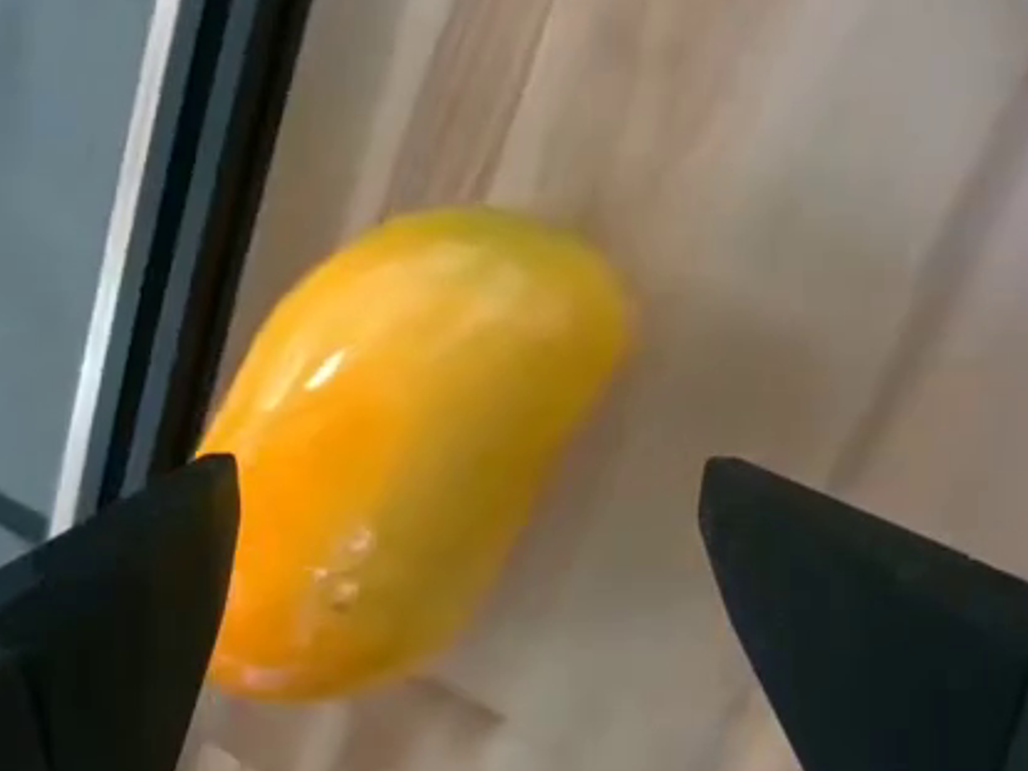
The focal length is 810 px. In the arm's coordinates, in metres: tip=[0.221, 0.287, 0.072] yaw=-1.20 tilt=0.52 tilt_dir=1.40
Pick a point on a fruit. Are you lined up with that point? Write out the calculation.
Fruit: at (434, 353)
Where the gripper would land: (542, 445)
Offset right in the image ≈ -0.014 m
Offset up in the image ≈ 0.016 m
Image right, in the arm's axes = (cos(yaw), sin(yaw)) = (cos(-1.20), sin(-1.20)) = (0.362, -0.932)
Image up, in the arm's axes = (-sin(yaw), cos(yaw)) = (0.932, 0.362)
Move = offset right × image right + offset up × image up = -0.014 × (0.362, -0.932) + 0.016 × (0.932, 0.362) = (0.010, 0.019) m
Goal = tip + move = (0.221, 0.287) + (0.010, 0.019) = (0.231, 0.306) m
Distance to move = √(0.010² + 0.019²) = 0.021 m
Lined up (within 0.02 m)? 0.021 ≥ 0.02, so no
